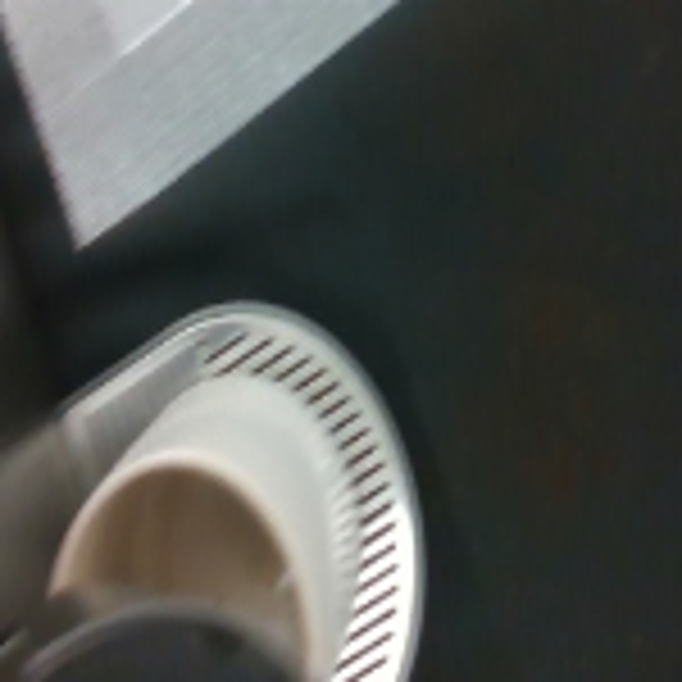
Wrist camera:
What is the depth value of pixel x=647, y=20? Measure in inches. 17.8 inches
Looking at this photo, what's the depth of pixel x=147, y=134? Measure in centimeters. 49.0 centimeters
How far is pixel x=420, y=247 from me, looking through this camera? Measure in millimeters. 477 millimeters
